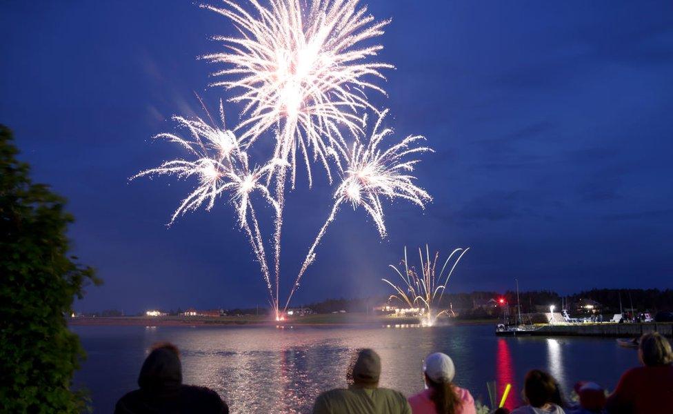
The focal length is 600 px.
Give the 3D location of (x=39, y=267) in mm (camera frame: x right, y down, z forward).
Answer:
(-2968, 603, 5953)

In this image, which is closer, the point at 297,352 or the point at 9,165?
the point at 9,165

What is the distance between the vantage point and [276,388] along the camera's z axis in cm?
3831

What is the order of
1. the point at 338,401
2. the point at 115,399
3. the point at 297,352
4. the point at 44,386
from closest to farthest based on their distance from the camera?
1. the point at 338,401
2. the point at 44,386
3. the point at 115,399
4. the point at 297,352

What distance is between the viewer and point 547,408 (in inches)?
195

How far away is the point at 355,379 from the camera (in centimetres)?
472

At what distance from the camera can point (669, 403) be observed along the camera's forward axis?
18.0 feet

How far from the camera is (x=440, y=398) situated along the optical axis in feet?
16.9

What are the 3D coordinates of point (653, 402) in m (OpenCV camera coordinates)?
(2.93, 1.81, 5.50)

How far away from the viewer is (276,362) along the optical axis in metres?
58.8

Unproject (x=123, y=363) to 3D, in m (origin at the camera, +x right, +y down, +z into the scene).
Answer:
(-23.98, 17.69, 67.12)

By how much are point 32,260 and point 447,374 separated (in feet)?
13.6

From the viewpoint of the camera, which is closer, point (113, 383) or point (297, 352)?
point (113, 383)

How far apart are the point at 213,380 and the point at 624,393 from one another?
41359mm

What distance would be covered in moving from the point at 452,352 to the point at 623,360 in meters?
19.3

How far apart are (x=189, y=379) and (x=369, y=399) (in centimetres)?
4359

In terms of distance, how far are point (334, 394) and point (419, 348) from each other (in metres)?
76.0

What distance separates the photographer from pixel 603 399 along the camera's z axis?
6.12 metres

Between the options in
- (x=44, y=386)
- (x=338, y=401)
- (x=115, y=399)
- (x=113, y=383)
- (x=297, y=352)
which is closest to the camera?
(x=338, y=401)

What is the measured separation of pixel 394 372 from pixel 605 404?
42.8 m

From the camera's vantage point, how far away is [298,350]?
7738 centimetres

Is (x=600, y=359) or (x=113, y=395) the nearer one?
(x=113, y=395)

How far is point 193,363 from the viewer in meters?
60.3
